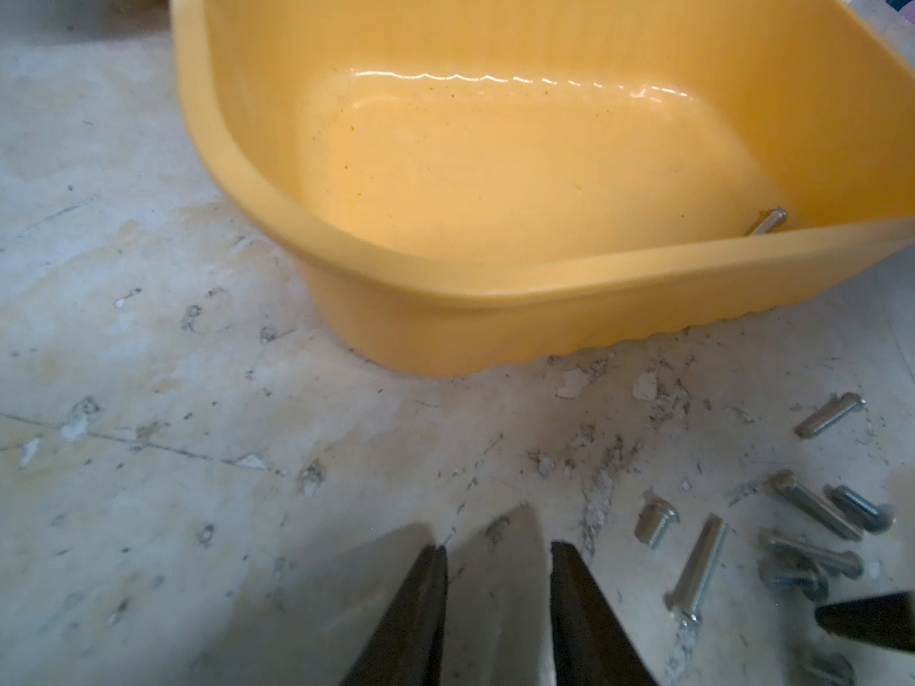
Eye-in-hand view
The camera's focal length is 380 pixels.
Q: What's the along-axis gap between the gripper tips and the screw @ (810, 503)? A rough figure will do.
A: 3 centimeters
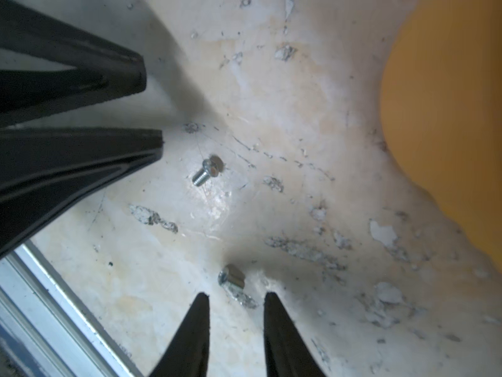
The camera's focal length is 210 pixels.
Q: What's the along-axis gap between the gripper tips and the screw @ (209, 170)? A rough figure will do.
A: 3 centimeters
